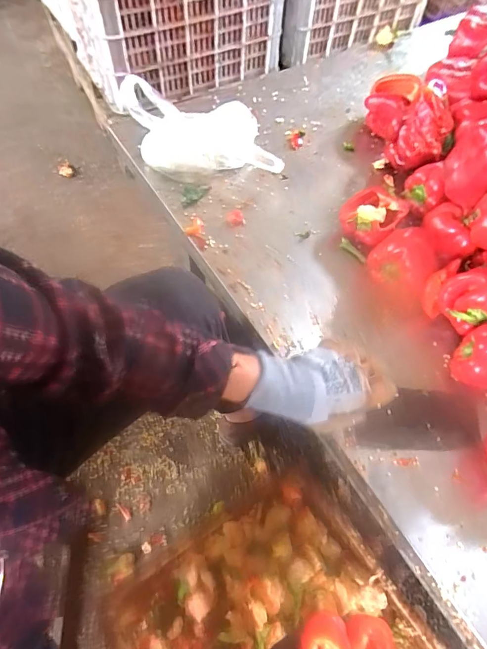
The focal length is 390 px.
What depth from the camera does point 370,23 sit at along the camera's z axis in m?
1.323

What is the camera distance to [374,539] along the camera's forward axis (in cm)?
73.5

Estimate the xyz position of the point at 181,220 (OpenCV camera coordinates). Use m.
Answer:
(-0.098, -0.147, 0.674)

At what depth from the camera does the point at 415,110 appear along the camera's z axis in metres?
0.733

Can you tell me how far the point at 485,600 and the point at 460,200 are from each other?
1.747 ft

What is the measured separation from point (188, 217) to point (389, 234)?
1.022ft

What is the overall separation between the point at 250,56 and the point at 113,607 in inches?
52.75

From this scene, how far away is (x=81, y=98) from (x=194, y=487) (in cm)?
132.7

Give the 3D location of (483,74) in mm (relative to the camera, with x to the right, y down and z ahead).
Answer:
(360, -352, 671)

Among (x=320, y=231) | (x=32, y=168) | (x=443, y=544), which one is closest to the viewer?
(x=443, y=544)

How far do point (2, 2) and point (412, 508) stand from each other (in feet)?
6.894

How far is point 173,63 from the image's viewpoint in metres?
1.139

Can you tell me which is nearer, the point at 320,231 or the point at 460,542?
the point at 460,542

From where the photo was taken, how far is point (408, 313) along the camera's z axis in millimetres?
586

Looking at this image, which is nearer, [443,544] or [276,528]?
[443,544]

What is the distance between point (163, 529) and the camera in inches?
28.83

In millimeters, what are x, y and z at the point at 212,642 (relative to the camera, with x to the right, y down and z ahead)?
(-41, 436, 453)

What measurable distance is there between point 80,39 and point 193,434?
3.481 feet

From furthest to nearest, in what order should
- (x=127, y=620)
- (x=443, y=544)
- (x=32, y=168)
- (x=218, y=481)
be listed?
(x=32, y=168) → (x=218, y=481) → (x=127, y=620) → (x=443, y=544)

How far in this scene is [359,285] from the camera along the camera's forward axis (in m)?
0.619

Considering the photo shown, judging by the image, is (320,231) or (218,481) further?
(218,481)

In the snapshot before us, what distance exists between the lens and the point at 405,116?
2.448ft

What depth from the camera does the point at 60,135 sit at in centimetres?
134.6
